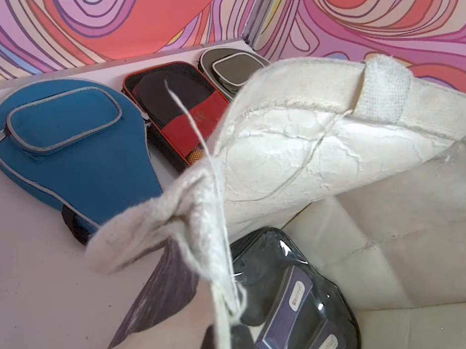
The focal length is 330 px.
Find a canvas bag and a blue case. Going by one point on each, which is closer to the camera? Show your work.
Canvas bag: at (388, 162), depth ≈ 23.2 cm
Blue case: at (65, 131), depth ≈ 45.0 cm
Compare the depths: 23.2 < 45.0
Closer to the camera: canvas bag
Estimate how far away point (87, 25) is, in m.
0.581
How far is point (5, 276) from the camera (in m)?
0.352
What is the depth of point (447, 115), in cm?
21.6
